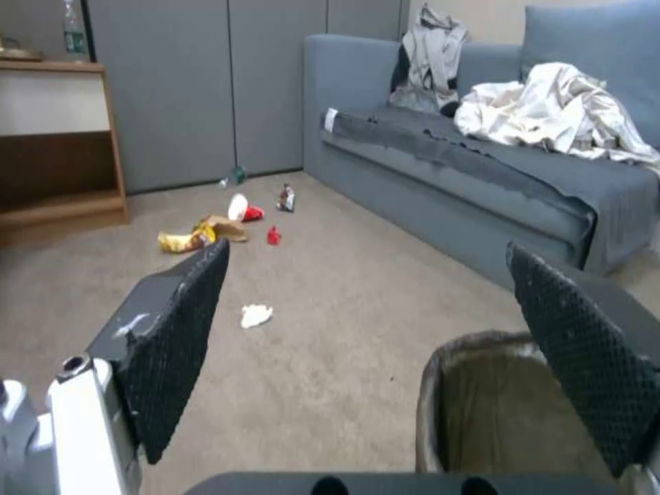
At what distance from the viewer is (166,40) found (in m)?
1.383

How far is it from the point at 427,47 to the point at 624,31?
79.6 centimetres

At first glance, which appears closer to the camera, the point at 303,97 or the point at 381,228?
the point at 381,228

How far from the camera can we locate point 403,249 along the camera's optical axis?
3.916 feet

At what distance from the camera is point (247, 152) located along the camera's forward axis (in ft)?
5.583

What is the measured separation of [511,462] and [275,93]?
62.93 inches

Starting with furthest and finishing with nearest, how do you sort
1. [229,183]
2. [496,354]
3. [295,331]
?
[229,183] > [295,331] > [496,354]

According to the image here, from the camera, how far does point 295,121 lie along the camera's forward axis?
70.72 inches

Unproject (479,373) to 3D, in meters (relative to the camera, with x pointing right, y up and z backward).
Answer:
(0.161, -0.097, -0.358)

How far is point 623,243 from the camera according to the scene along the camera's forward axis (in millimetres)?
948

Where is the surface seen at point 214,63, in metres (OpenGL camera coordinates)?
(-0.510, 0.636, -1.503)

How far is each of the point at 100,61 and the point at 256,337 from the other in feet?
3.718

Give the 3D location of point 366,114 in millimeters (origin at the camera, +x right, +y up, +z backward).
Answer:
(168, 458, -1489)

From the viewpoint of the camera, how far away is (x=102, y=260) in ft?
3.284

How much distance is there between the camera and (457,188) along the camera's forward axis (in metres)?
1.078

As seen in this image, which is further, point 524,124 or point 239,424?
point 524,124

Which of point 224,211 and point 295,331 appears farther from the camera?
point 224,211

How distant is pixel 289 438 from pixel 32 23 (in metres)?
1.400

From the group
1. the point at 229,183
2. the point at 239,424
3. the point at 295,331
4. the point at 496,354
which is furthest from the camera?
the point at 229,183

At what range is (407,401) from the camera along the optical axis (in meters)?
0.657

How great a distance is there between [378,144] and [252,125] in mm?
685

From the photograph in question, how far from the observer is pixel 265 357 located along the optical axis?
28.38 inches

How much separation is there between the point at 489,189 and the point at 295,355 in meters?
0.676
